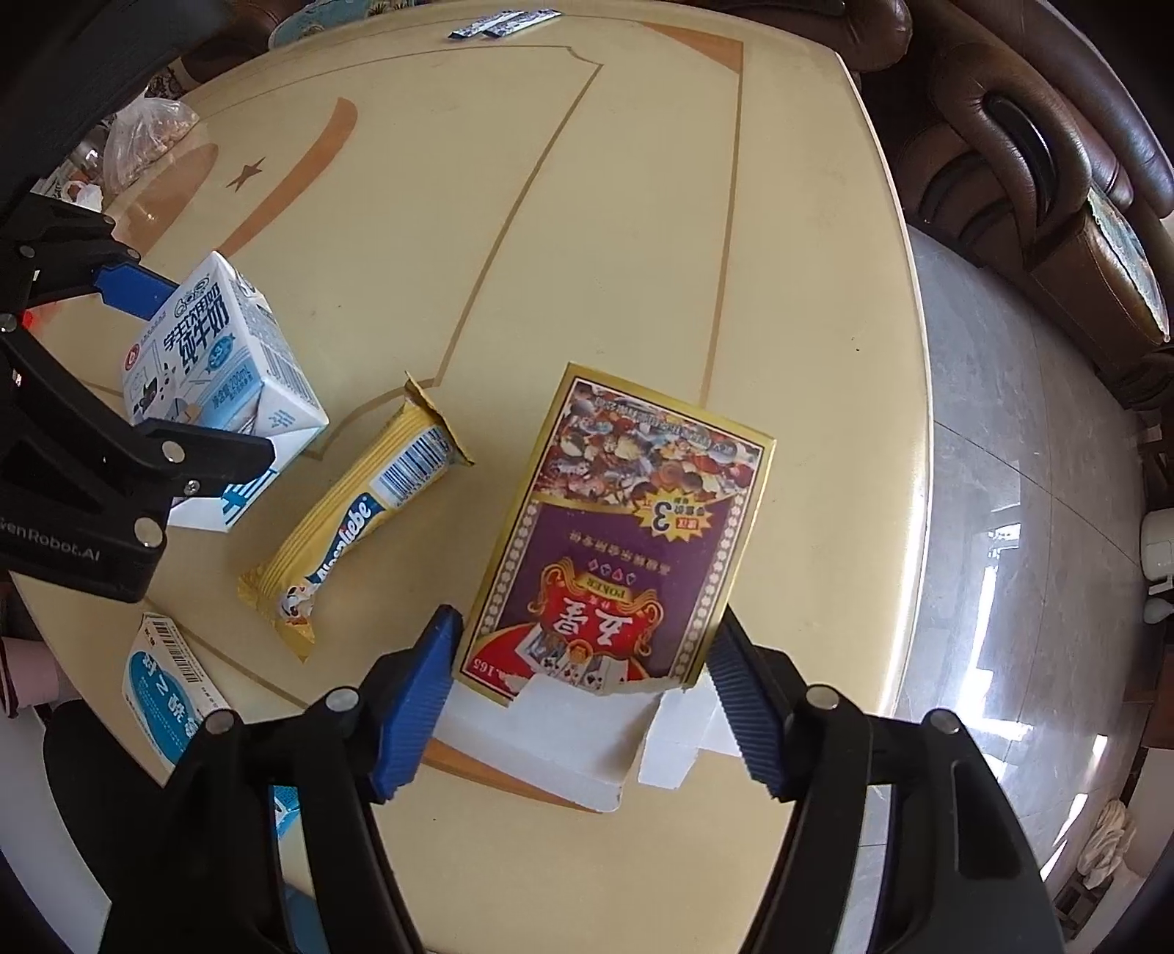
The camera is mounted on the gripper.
- Toward which side of the frame must the yellow snack wrapper be moved to get to the playing-card box at [624, 543]? Say left or right.
- right
- Is the gripper opening of 0.91 in wide enough to fit around the playing-card box at [624, 543]?
- no
